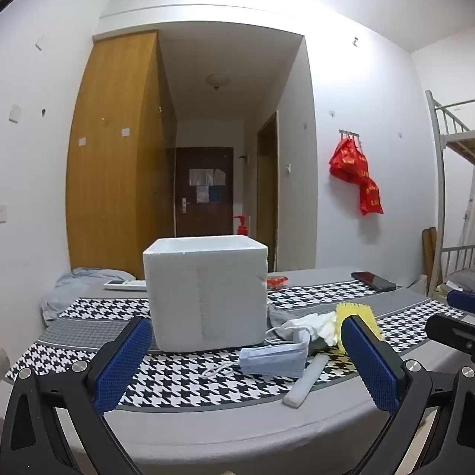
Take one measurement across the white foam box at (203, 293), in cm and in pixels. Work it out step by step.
True span ≈ 16.8 cm
Edges: (148, 296), (266, 291)
Span in the image = √((266 - 148)² + (296 - 291)²) = 118 px
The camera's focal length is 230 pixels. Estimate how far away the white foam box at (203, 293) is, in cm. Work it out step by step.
Distance = focal length · true span / span in the image = 230 · 16.8 / 118 = 32.7 cm
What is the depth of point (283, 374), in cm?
25.8
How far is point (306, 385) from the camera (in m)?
0.24
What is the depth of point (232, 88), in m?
2.41
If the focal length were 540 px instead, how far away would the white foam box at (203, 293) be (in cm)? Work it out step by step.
Distance = focal length · true span / span in the image = 540 · 16.8 / 118 = 76.9 cm
